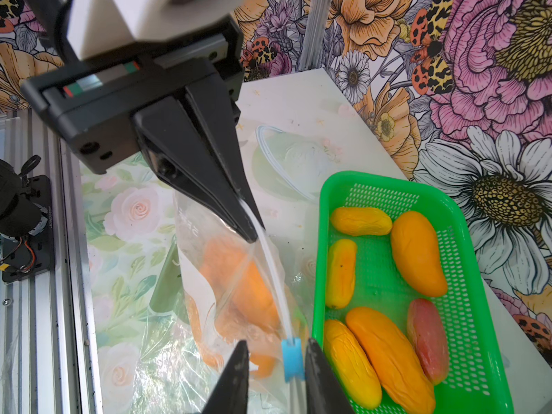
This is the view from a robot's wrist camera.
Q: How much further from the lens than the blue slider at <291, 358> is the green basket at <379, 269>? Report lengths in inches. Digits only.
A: 14.3
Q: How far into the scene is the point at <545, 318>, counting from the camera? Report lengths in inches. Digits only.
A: 15.9
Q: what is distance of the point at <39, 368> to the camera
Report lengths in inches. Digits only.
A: 13.2
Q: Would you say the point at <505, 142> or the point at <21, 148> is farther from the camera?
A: point at <21, 148>
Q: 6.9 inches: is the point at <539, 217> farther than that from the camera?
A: Yes
